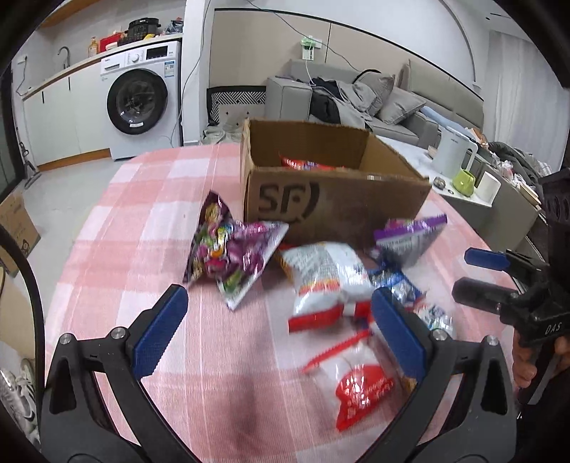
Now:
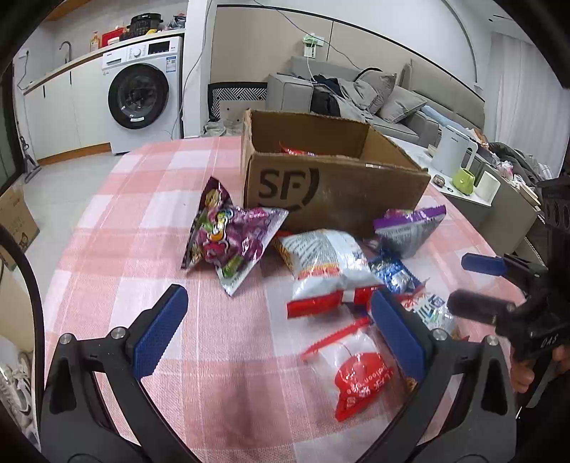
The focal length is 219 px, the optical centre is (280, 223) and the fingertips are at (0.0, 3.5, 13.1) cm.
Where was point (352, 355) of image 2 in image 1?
[353, 367]
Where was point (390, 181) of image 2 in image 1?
[391, 192]
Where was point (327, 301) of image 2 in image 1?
[328, 316]
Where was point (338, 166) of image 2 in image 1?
[339, 180]
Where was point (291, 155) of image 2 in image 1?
[291, 167]
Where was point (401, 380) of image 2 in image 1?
[401, 388]
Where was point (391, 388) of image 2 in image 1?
[391, 398]
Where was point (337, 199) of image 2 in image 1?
[338, 211]
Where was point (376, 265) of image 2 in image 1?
[377, 276]
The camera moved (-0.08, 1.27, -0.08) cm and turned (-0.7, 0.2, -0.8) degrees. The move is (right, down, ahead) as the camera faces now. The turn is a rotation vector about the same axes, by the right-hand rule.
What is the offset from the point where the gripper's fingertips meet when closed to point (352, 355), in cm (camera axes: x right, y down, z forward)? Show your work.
Same point in image 1: (353, 367)
Lens distortion: too large to triangulate
Depth by eye ≈ 14.9 cm
Right of the camera ≈ 6.0 cm
Down from the camera ≈ 10.9 cm
Offset = (right, down, depth) - fingertips = (6.0, 10.9, 14.9) - (0.0, 3.5, 13.1) = (6.0, 7.4, 1.8) cm
Between the fingers? no
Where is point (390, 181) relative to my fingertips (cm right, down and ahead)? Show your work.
Same point in image 1: (391, 192)
Lens distortion: too large to triangulate
Depth by eye ≈ 23.7 cm
Right of the camera ≈ 13.3 cm
Down from the camera ≈ -5.0 cm
Offset = (right, down, depth) - fingertips = (13.3, -5.0, 23.7) - (0.0, 3.5, 13.1) = (13.3, -8.5, 10.6) cm
Between the fingers? no
